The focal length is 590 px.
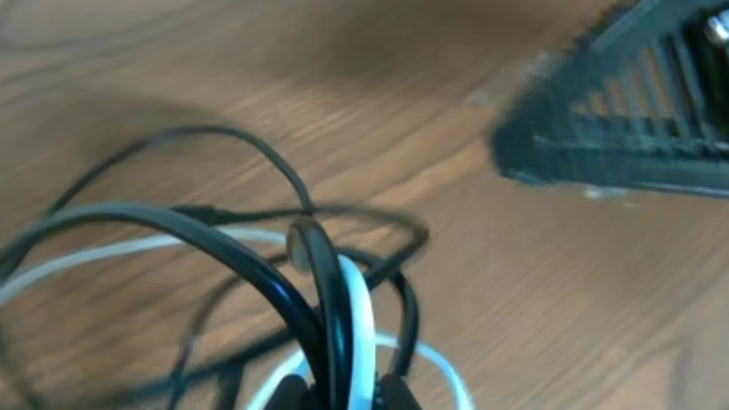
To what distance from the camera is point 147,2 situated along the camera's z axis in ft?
1.31

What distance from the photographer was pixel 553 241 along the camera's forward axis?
408 mm

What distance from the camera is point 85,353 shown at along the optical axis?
315 mm

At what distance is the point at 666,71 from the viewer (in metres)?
0.14

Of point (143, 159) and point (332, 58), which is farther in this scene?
point (332, 58)

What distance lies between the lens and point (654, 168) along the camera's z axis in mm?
151

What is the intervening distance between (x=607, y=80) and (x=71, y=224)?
0.30 meters

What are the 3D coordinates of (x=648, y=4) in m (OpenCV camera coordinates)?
(0.067, -0.048, 0.140)

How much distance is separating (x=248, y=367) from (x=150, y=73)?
201mm

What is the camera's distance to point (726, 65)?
135 millimetres

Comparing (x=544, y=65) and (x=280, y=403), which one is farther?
(x=544, y=65)

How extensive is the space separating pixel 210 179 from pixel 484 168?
0.19 m

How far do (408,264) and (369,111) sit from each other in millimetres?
112

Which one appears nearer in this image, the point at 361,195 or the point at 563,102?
the point at 563,102

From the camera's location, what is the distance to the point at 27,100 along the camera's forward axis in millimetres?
356

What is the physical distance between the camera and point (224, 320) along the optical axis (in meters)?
0.34

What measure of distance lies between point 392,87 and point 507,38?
0.11 meters

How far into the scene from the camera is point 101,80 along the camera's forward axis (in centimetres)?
37.2

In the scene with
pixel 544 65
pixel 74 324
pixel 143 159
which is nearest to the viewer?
pixel 74 324

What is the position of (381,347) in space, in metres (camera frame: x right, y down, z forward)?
(0.010, 0.086, 0.354)

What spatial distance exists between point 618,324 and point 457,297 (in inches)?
4.49

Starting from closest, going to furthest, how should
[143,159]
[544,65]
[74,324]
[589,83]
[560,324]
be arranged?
[589,83], [74,324], [143,159], [560,324], [544,65]

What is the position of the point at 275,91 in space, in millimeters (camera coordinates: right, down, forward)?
(-61, -78, 398)
